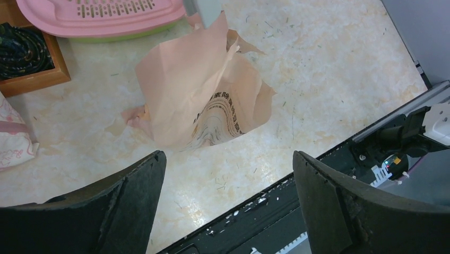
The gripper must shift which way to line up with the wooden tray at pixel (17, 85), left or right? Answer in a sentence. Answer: Relative to my fingers, the wooden tray is on my left.
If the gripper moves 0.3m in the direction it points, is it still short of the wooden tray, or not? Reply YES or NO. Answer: NO
